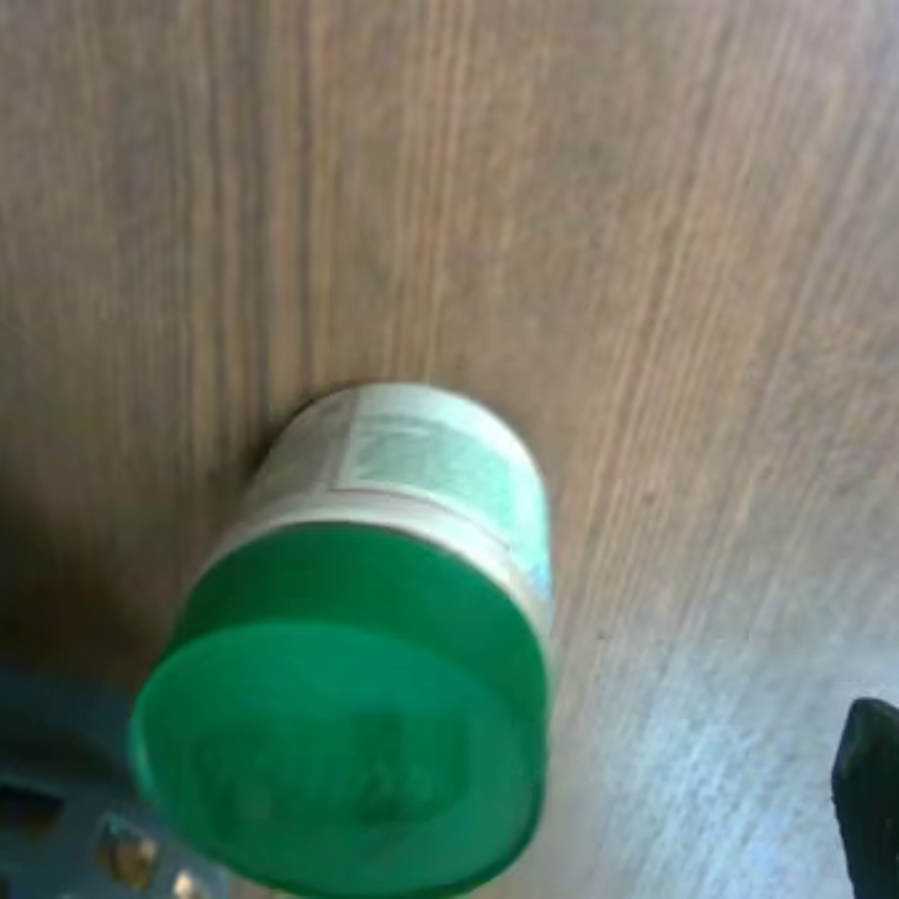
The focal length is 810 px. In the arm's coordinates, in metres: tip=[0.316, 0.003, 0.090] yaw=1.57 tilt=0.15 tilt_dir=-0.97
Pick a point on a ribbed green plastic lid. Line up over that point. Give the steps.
Ribbed green plastic lid: at (338, 725)
Spot straight below the gripper: (448, 579)
Offset right in the image ≈ -0.014 m
Offset up in the image ≈ -0.018 m
Image right, in the arm's axes = (cos(yaw), sin(yaw)) = (cos(1.57), sin(1.57)) = (0.001, 1.000)
Image up, in the arm's axes = (-sin(yaw), cos(yaw)) = (-1.000, 0.001)
Move = offset right × image right + offset up × image up = -0.014 × (0.001, 1.000) + (-0.018) × (-1.000, 0.001) = (0.018, -0.014) m
Goal = tip + move = (0.316, 0.003) + (0.018, -0.014) = (0.334, -0.011) m
Length of the move = √(0.018² + (-0.014)²) = 0.023 m
Lined up to begin with (within 0.02 m)? 0.023 ≥ 0.02, so no
